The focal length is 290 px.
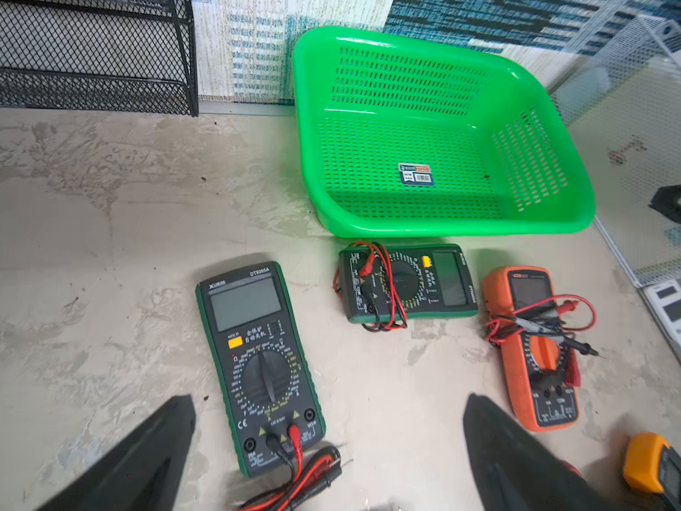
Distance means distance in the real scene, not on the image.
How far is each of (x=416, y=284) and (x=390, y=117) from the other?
25.3cm

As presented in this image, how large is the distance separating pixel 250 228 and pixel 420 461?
29.8 centimetres

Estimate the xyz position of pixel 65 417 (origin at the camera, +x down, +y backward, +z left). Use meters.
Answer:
(0.127, -0.234, 0.231)

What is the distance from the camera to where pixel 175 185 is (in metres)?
0.33

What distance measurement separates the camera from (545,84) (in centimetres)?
52.2

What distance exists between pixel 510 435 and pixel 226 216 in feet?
1.06

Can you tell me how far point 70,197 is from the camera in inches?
11.49

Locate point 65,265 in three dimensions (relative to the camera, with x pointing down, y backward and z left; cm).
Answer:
(0.9, -27.0, 27.0)

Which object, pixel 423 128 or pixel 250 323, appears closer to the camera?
pixel 250 323

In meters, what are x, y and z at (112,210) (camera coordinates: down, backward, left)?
(-0.046, -0.299, 0.247)

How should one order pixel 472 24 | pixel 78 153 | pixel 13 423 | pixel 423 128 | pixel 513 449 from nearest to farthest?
pixel 513 449 < pixel 13 423 < pixel 78 153 < pixel 472 24 < pixel 423 128

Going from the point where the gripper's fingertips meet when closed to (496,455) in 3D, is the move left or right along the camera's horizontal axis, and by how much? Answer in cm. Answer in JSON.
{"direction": "right", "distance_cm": 4.8}

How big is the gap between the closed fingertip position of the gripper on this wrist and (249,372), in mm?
193

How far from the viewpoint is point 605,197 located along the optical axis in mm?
481

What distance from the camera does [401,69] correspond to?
38.2cm

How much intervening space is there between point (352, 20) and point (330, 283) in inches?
11.62

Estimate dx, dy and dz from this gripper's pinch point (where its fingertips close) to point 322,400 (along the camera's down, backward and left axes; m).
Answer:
(0.091, -0.199, 0.016)

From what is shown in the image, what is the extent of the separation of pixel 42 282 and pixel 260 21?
33.2cm

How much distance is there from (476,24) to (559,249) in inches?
13.14

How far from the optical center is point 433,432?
31.6 centimetres

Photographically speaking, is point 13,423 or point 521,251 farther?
point 521,251

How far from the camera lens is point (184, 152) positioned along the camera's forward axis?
0.34 m

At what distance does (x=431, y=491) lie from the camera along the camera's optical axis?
0.972ft

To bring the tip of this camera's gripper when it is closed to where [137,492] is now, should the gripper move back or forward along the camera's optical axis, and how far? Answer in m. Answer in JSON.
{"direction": "back", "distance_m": 0.030}

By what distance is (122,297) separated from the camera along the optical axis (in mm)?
275

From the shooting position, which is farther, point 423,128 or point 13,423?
point 423,128

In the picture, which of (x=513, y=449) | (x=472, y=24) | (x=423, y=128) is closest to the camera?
(x=513, y=449)
